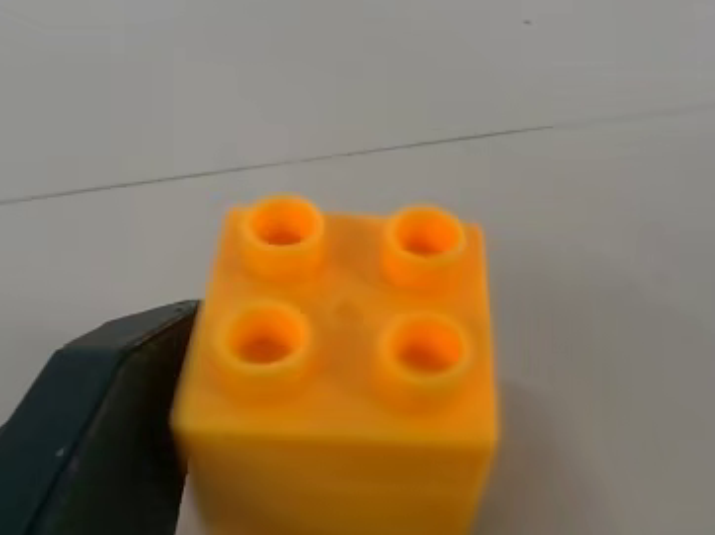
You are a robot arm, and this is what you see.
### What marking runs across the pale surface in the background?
A thin dark line

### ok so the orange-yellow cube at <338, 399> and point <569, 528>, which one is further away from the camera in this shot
point <569, 528>

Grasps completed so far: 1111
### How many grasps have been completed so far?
So far, 1111 grasps have been completed.

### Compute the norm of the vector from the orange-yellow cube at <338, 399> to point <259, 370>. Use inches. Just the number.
0.4

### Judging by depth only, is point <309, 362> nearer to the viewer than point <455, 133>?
Yep.

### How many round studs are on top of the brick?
Four

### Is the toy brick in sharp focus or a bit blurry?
A bit blurry

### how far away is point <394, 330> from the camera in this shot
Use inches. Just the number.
3.2

